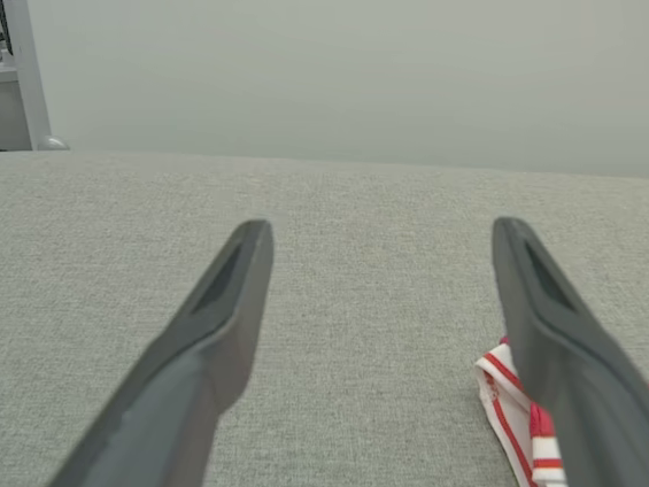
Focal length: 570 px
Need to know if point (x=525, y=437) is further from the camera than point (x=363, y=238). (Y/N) N.
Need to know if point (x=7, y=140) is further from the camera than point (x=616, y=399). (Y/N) Y.
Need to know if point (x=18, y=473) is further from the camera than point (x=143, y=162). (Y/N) N.
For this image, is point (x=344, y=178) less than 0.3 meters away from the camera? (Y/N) N.
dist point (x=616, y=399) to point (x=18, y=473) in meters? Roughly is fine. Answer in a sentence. The 3D distance between point (x=616, y=399) and point (x=18, y=473) comes to 0.25 meters.
